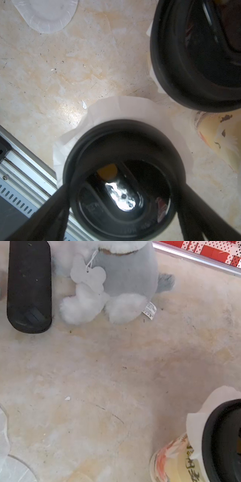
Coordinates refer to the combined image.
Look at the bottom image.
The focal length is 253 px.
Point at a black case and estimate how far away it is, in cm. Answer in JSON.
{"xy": [29, 283], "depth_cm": 36.0}
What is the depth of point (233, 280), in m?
0.560
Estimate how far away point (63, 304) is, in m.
0.372
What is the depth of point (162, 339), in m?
0.443
